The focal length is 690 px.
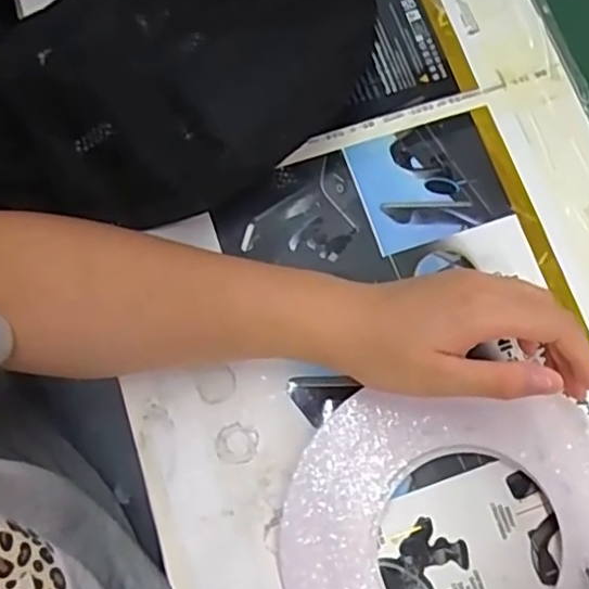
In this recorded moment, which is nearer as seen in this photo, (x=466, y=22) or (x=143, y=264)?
(x=143, y=264)

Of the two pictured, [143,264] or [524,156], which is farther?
[524,156]

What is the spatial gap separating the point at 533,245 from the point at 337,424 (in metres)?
0.17

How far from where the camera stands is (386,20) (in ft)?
1.55

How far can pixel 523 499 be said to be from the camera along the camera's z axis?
14.97 inches

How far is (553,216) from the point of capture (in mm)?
427

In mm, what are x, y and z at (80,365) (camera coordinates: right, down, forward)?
(-119, 40, 396)

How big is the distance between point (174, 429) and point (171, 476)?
0.03 m

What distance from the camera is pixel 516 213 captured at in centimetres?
43.1

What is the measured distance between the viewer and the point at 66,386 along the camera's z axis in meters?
0.50

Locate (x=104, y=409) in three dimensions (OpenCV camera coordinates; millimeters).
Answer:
(-137, 84, 507)

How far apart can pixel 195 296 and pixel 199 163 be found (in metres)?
0.12

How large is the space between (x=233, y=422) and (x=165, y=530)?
71 millimetres

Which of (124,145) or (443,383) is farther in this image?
(124,145)

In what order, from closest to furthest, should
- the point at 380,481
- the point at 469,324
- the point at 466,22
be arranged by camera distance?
the point at 469,324
the point at 380,481
the point at 466,22

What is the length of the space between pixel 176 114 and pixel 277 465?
0.22m

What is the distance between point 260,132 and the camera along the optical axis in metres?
0.45

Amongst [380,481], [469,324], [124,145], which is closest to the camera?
[469,324]

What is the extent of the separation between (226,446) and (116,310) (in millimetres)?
100

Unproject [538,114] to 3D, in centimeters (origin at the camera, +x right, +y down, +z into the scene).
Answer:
(16.2, -11.9, 44.8)

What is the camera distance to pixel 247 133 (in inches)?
17.65

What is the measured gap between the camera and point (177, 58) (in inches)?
15.99

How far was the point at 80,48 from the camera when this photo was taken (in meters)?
0.38
